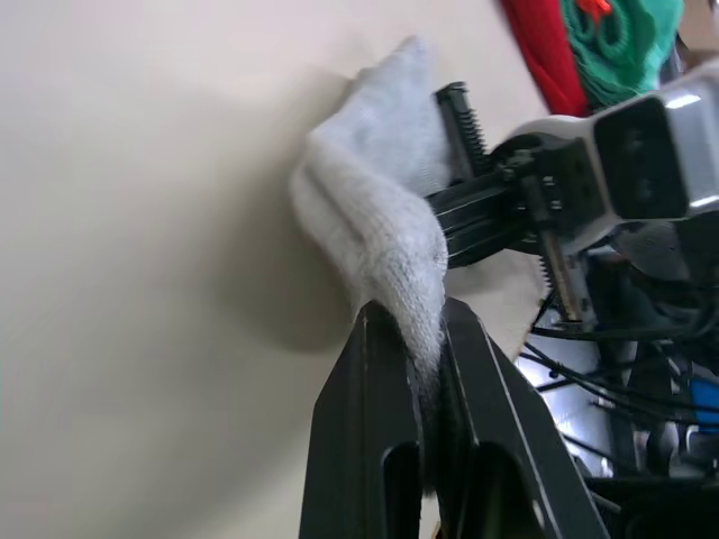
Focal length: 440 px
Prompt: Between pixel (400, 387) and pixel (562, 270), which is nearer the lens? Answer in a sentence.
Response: The closer one is pixel (400, 387).

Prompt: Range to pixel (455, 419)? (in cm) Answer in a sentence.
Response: I'd estimate 6.2 centimetres.

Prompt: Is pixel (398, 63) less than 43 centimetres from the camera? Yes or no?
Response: Yes.

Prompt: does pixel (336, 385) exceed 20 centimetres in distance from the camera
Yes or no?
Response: No.

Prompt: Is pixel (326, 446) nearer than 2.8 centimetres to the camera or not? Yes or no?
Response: No.

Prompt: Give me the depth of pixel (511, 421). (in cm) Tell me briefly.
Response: 6.0 centimetres from the camera.

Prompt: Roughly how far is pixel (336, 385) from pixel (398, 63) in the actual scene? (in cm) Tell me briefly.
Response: About 16.3 centimetres apart.

